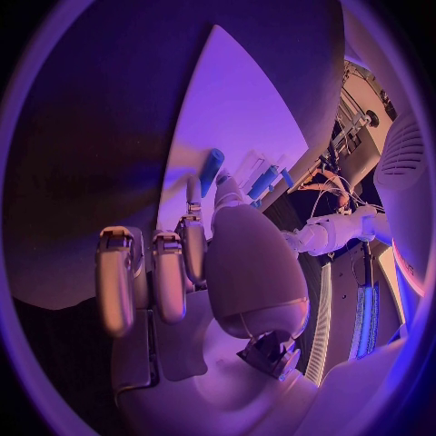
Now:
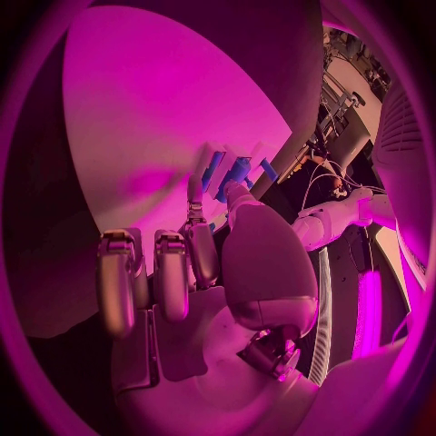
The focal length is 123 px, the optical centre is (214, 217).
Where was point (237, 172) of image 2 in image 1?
[266, 177]
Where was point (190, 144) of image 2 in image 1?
[243, 150]
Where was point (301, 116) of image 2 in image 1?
[317, 135]
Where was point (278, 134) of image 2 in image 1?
[296, 148]
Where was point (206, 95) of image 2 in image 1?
[262, 119]
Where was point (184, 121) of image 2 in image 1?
[246, 133]
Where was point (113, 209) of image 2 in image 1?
[178, 187]
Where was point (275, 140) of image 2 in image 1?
[295, 153]
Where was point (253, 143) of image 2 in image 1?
[279, 155]
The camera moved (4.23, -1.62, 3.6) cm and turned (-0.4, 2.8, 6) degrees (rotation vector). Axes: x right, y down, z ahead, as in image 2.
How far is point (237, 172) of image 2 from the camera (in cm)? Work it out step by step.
Match in image 1: (266, 177)
Lens distortion: too large to triangulate
Estimated depth ≈ 14.4 cm
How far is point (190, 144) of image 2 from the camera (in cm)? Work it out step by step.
Match in image 1: (243, 150)
Lens distortion: too large to triangulate
Estimated depth ≈ 10.1 cm
